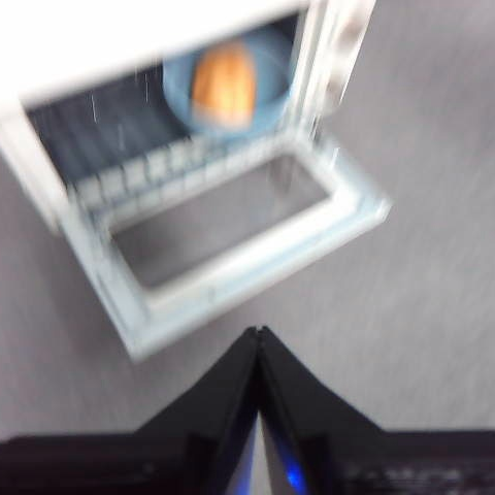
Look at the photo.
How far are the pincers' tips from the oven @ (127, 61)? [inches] 11 inches.
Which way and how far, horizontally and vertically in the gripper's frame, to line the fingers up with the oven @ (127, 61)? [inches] Left by 4 inches and up by 3 inches.
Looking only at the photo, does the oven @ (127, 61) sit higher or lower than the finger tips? Higher.
